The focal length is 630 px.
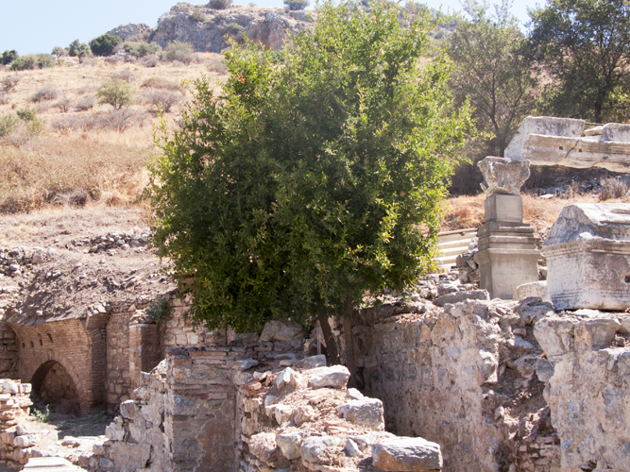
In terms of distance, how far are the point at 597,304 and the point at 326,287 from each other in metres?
3.03

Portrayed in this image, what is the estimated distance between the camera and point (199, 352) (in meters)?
7.76

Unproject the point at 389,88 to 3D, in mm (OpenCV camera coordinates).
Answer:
(980, -1945, 8333)

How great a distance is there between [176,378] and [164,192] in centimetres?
260

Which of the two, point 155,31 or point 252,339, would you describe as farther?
point 155,31

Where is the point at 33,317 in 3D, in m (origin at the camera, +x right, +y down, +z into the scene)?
(-7.34, 2.13, 16.32)

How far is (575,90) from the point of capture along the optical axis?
20241mm

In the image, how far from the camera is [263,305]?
8262 millimetres

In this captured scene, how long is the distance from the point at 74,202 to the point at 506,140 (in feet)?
49.7

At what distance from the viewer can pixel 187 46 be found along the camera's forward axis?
181 feet

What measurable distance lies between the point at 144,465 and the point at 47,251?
37.1ft

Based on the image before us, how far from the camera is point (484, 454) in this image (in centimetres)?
561

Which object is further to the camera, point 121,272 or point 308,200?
point 121,272

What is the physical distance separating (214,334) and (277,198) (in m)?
5.45

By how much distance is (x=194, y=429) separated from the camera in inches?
297

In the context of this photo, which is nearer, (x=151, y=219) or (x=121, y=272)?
(x=151, y=219)

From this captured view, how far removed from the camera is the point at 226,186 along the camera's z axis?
8.44 m

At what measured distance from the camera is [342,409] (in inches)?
201

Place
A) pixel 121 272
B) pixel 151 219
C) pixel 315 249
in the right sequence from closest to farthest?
pixel 315 249 → pixel 151 219 → pixel 121 272

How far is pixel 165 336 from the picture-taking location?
14269 mm

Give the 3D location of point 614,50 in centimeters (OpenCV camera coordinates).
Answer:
(955, -592, 2036)

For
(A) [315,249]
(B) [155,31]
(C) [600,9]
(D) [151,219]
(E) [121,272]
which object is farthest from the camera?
(B) [155,31]

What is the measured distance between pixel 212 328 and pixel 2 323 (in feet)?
35.9
